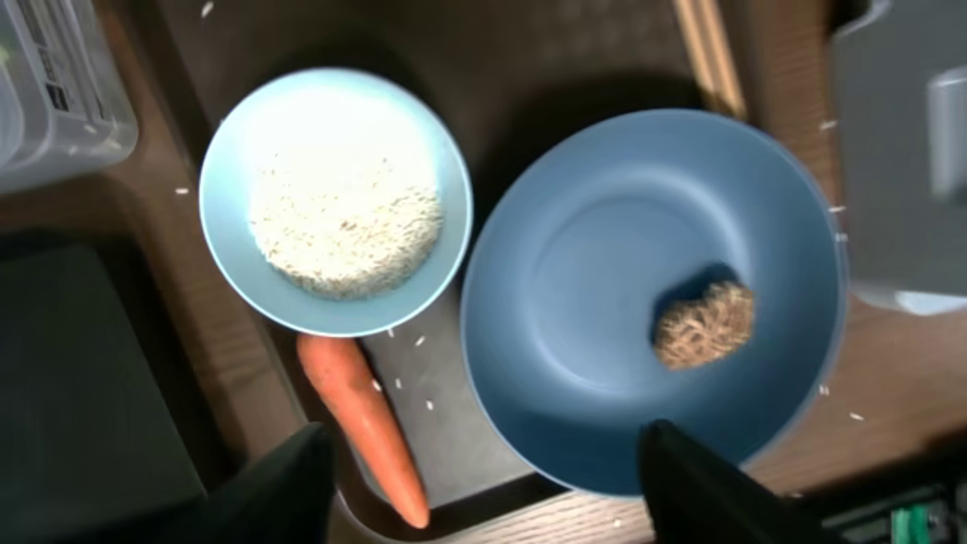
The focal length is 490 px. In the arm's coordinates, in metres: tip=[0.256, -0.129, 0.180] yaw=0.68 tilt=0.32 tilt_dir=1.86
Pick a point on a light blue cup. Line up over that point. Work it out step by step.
Light blue cup: pixel (327, 103)
Spot straight below the gripper: (444, 280)
Error right in the picture ≈ -0.054 m
Error up in the picture ≈ 0.089 m
Picture right, in the arm's axes = (cos(yaw), sin(yaw)) = (cos(0.68), sin(0.68)) = (0.778, 0.629)
Picture up, in the arm's axes = (-sin(yaw), cos(yaw)) = (-0.629, 0.778)
Move = error right * picture right + error up * picture up = -0.054 * (0.778, 0.629) + 0.089 * (-0.629, 0.778) = (-0.098, 0.035) m
Goal = tip + move = (0.256, -0.129) + (-0.098, 0.035) = (0.158, -0.094) m
Distance to move = sqrt((-0.098)^2 + 0.035^2) = 0.104 m
Already lined up (within 0.02 m)? 0.104 >= 0.02, so no
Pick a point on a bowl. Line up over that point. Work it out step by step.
Bowl: pixel (670, 204)
Spot straight below the gripper: (444, 280)
Error right in the picture ≈ 0.128 m
Error up in the picture ≈ 0.044 m
Picture right, in the arm's axes = (cos(yaw), sin(yaw)) = (cos(0.68), sin(0.68)) = (0.778, 0.629)
Picture up, in the arm's axes = (-sin(yaw), cos(yaw)) = (-0.629, 0.778)
Move = error right * picture right + error up * picture up = 0.128 * (0.778, 0.629) + 0.044 * (-0.629, 0.778) = (0.072, 0.115) m
Goal = tip + move = (0.256, -0.129) + (0.072, 0.115) = (0.328, -0.014) m
Distance to move = sqrt(0.072^2 + 0.115^2) = 0.136 m
Already lined up (within 0.02 m)? 0.136 >= 0.02, so no
